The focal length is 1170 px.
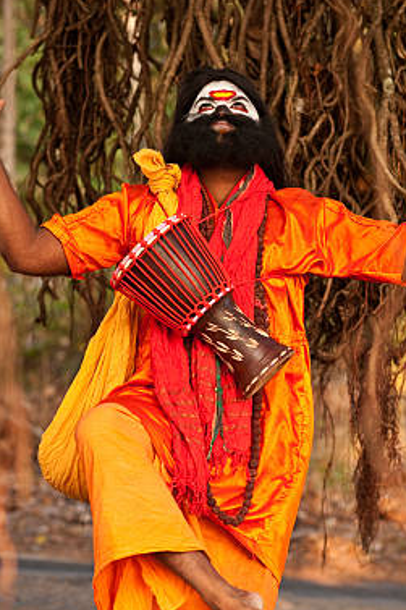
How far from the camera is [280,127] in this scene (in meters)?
3.98

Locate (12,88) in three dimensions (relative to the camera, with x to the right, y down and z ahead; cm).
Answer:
(-176, -200, 1096)

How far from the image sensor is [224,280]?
2.94m

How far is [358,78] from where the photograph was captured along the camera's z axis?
12.5 feet

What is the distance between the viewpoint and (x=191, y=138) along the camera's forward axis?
3167mm

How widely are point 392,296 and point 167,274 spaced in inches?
40.6

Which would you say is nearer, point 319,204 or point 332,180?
point 319,204

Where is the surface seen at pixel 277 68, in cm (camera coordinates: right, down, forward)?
(25, -78, 393)

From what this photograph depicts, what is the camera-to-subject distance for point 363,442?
161 inches

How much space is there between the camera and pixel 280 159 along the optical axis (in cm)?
331

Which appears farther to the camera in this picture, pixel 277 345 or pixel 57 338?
pixel 57 338

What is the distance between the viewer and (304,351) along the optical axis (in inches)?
122

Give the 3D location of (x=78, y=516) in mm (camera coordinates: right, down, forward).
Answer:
(-935, 1589, 8726)

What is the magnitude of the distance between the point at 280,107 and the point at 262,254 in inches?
40.4

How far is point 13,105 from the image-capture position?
1122 cm

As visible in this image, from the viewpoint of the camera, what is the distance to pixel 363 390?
3987 millimetres

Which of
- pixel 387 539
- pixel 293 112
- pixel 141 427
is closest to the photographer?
pixel 141 427

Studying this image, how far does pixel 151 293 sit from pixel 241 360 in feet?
0.92

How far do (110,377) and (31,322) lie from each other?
7035 mm

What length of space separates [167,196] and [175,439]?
66 cm

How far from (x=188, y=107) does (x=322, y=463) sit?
22.5 feet

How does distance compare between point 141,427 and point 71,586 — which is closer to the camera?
point 141,427

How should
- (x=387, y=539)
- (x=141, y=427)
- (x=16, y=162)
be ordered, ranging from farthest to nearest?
(x=16, y=162) → (x=387, y=539) → (x=141, y=427)
